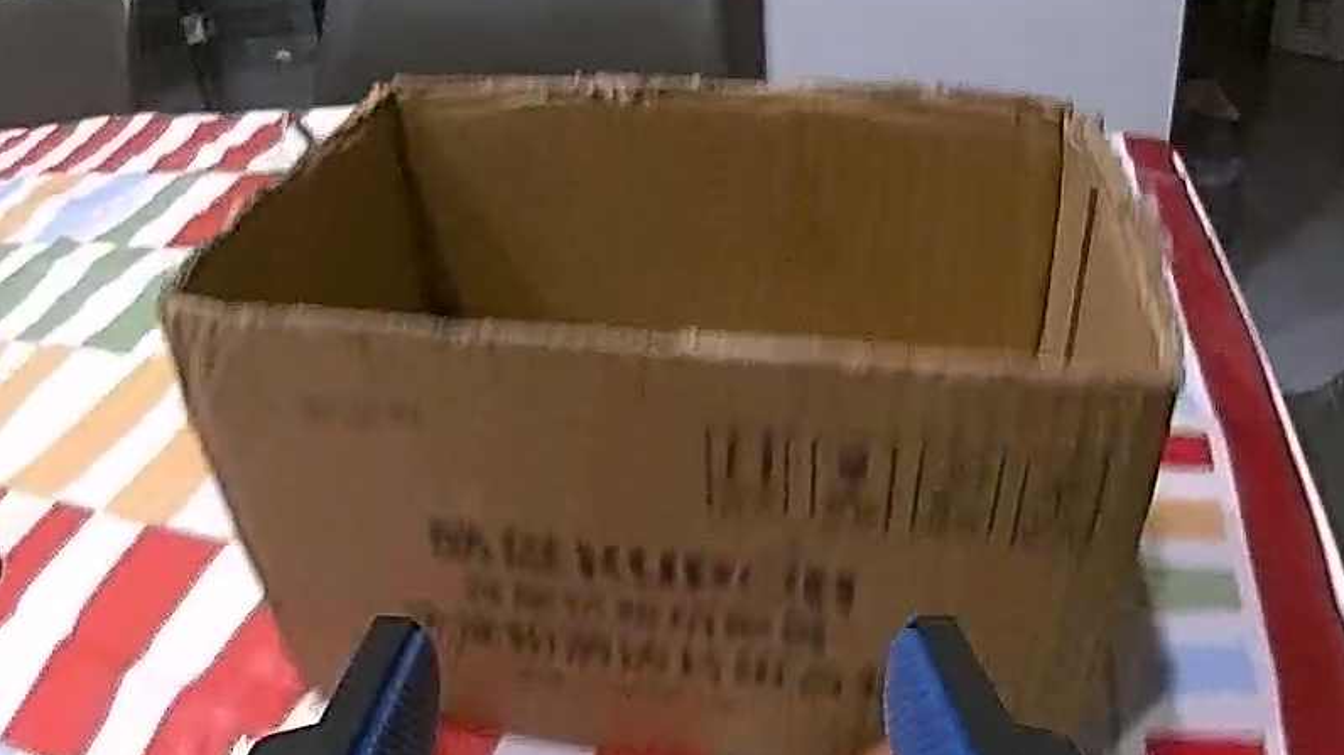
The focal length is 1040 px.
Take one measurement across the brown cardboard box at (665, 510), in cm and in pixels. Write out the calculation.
Actual span ≈ 20.2 cm
Edges: (658, 751), (678, 82)
Apparent span = sqrt((678 - 658)^2 + (751 - 82)^2) = 669 px
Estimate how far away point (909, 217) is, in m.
0.325
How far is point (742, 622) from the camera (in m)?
0.239
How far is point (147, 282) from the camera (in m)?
0.565
